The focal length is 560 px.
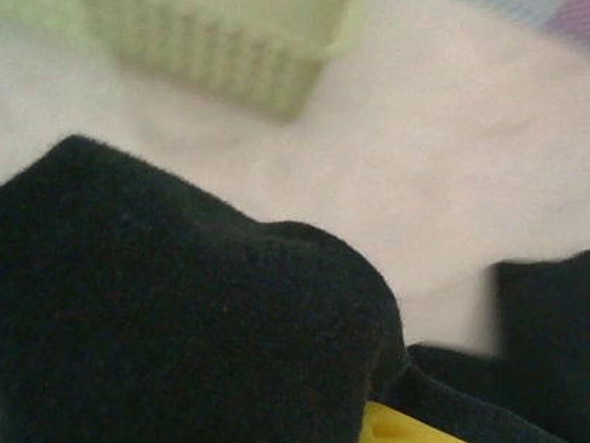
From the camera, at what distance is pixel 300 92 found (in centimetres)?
37.2

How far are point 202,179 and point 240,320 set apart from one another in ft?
1.04

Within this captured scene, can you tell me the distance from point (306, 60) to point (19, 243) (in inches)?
11.79

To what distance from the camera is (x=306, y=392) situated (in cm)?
6.0

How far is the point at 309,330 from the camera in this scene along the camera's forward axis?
62 mm

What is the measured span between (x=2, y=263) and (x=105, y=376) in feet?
0.06

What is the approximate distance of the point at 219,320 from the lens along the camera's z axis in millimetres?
61

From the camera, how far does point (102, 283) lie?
0.06 meters

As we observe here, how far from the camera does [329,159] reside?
1.318 ft

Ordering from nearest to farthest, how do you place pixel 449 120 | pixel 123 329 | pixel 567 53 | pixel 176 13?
pixel 123 329 < pixel 176 13 < pixel 449 120 < pixel 567 53

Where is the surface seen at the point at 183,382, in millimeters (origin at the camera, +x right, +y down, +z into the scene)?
(-11, 17, 59)

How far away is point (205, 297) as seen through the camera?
0.06m

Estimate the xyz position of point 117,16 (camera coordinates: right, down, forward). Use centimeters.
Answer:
(-10.8, -12.5, 34.9)

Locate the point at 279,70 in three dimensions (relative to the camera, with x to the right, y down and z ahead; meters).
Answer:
(-0.010, -0.096, 0.359)

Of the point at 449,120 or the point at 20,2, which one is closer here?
the point at 20,2

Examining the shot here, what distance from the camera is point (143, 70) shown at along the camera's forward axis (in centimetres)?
39.6

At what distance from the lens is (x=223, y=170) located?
1.239 ft

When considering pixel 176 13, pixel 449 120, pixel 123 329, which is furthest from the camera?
pixel 449 120

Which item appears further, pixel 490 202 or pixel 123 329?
pixel 490 202

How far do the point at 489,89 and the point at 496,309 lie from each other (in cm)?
20.0

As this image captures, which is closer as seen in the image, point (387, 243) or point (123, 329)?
point (123, 329)

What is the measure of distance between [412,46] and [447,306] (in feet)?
0.74

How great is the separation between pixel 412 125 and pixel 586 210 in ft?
0.52
